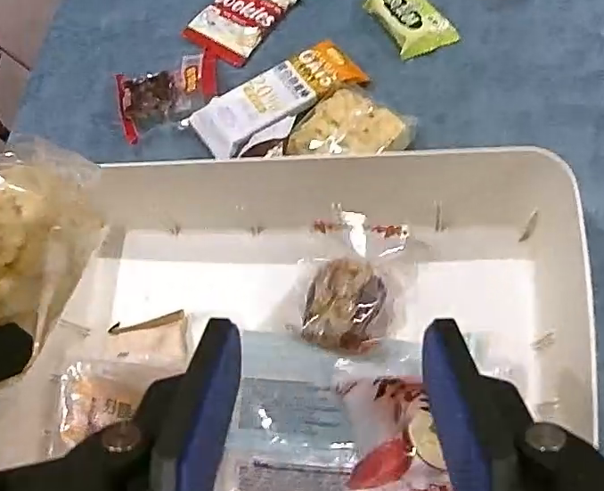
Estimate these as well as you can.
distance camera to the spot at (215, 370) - 10 centimetres
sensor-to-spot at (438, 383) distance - 11 centimetres
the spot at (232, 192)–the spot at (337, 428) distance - 14 centimetres
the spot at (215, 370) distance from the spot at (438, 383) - 4 centimetres
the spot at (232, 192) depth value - 31 centimetres
